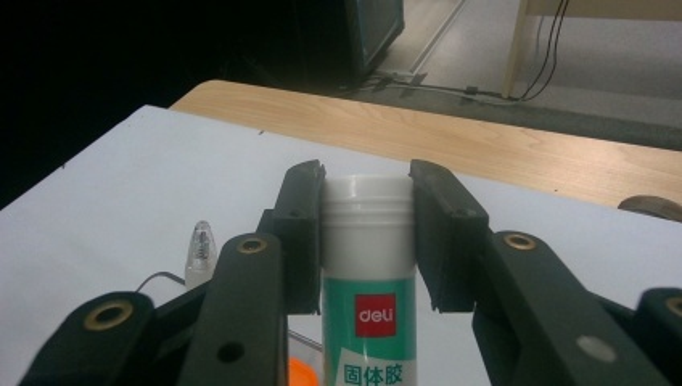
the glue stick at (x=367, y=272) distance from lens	85 mm
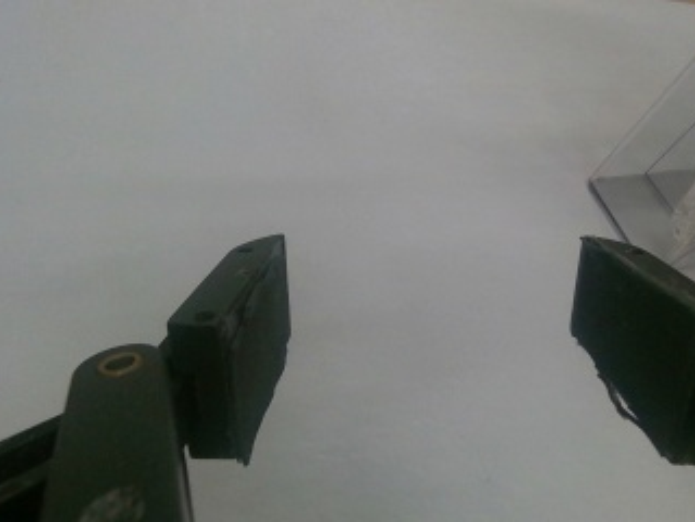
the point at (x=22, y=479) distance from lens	62 mm
